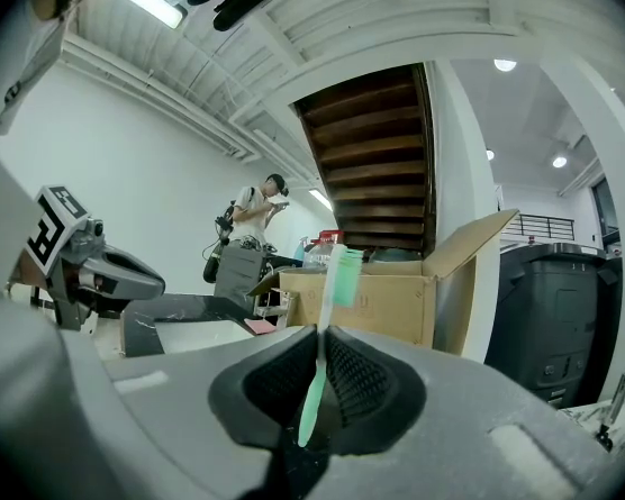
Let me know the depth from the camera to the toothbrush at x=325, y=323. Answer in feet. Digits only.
0.3
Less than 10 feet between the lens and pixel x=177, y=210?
yes
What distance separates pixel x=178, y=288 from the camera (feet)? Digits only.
6.2
